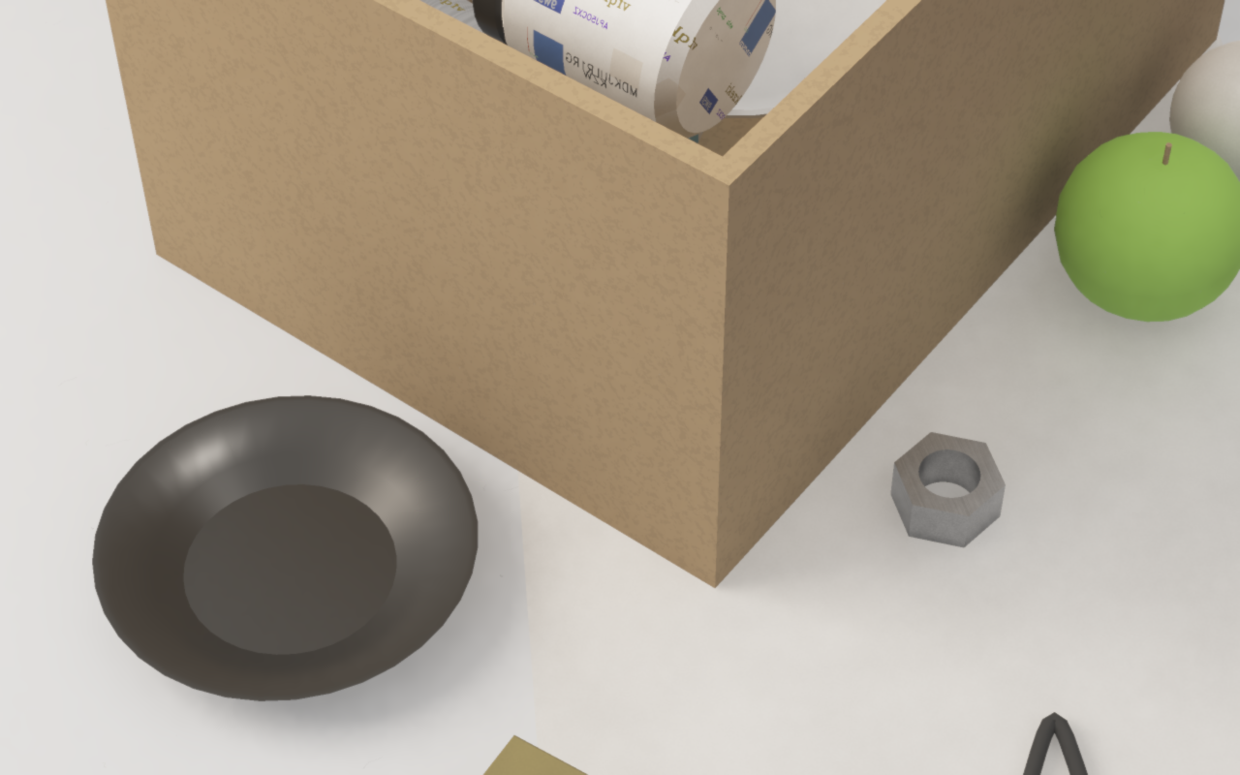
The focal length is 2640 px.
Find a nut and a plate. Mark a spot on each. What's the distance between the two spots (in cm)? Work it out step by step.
Nut: at (952, 468), depth: about 105.5 cm
Plate: at (285, 547), depth: about 103.8 cm
Difference in the image plane: about 26.6 cm
Depth difference = 105.5 - 103.8 = 1.7 cm
Straight-line distance = sqrt(difference in the image plane^2 + depth difference^2) = sqrt(26.6^2 + 1.7^2) = 26.7 cm
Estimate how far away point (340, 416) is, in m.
1.063
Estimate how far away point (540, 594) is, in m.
1.027
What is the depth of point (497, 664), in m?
1.006
